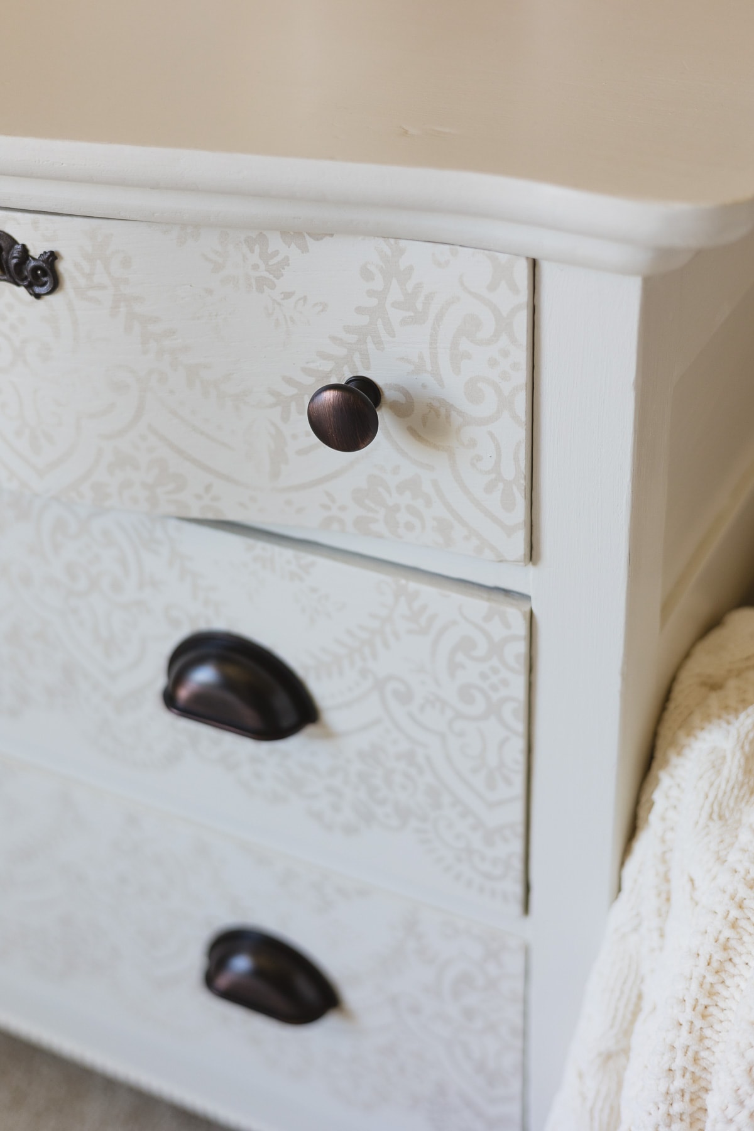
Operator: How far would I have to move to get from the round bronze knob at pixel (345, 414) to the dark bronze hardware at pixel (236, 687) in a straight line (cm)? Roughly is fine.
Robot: It's about 19 centimetres.
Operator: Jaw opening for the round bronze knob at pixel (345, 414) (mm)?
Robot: Maybe 32 millimetres.
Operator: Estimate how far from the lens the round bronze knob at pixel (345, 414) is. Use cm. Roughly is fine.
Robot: The camera is 68 centimetres from the round bronze knob at pixel (345, 414).
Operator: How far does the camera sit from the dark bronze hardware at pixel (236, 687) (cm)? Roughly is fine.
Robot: Around 82 centimetres.
